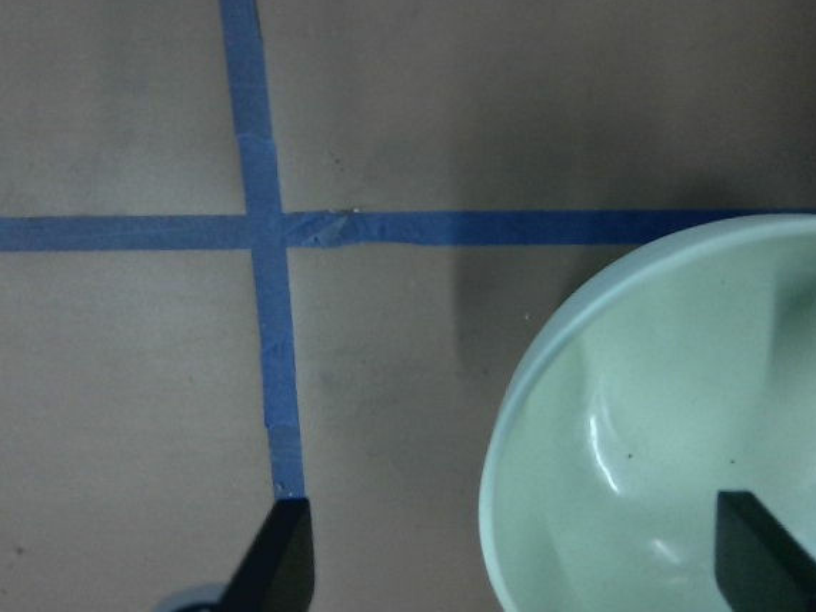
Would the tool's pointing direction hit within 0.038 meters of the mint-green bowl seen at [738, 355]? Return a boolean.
false
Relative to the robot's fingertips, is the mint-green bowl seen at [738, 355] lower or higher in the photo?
In the photo, the mint-green bowl seen at [738, 355] appears higher than the robot's fingertips.
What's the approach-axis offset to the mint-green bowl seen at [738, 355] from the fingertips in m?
Around 0.037 meters forward.
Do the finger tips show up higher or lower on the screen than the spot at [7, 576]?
In the image, the finger tips appear higher than the spot at [7, 576].
